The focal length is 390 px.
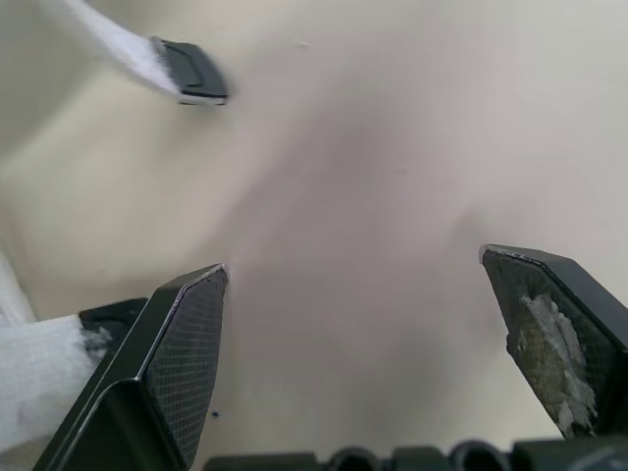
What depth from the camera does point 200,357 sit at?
81 millimetres

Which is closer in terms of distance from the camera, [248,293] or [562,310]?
[562,310]

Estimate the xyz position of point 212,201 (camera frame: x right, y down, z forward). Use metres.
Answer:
(-0.032, -0.011, 0.119)

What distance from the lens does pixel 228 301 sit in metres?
0.110

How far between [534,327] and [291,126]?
0.088 meters

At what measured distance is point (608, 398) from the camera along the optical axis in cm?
6.1

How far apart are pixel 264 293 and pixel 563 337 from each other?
0.237ft

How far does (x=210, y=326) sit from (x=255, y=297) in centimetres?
2.2

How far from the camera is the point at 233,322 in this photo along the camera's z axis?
0.353ft

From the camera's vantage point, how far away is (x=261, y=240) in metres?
0.115

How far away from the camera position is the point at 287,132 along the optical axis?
0.403 ft

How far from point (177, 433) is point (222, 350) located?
0.123 feet

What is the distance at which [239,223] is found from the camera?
0.117 meters

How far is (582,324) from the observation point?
6.4 cm

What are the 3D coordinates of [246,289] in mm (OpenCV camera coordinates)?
(-20, 15, 111)

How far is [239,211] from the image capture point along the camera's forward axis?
0.118 metres

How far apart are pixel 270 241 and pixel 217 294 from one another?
26mm

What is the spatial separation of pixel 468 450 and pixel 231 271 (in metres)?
0.077

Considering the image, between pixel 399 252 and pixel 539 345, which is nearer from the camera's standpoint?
pixel 539 345

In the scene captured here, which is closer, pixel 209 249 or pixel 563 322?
pixel 563 322

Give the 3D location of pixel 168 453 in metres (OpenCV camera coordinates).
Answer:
(-0.025, 0.036, 0.064)
